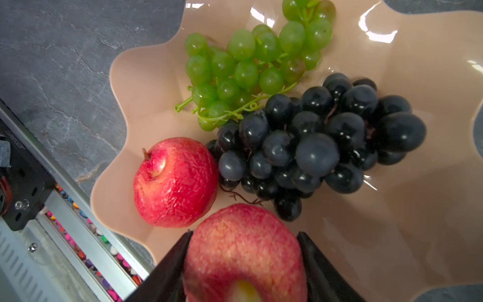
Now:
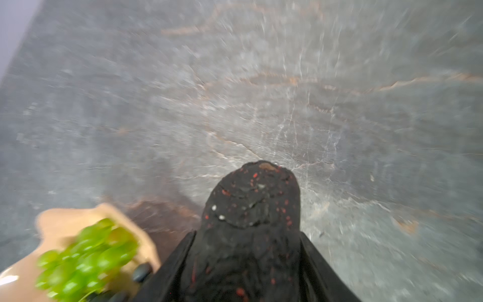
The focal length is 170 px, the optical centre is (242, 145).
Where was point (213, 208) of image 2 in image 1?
moved
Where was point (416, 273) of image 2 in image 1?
out of view
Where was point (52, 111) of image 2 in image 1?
out of view
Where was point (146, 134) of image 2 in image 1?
out of view
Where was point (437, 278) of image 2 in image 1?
out of view
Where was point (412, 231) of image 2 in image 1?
out of view
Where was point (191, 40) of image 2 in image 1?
out of view
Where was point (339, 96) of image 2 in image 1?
out of view
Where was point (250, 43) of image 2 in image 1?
out of view
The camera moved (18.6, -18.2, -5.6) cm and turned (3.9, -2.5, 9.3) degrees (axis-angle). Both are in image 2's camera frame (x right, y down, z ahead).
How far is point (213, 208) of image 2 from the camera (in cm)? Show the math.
In image 1: it moved, so can't triangulate
Depth ≈ 6.9 cm
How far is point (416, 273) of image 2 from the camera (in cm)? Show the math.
In image 1: out of view, so can't triangulate
Depth ≈ 15.3 cm
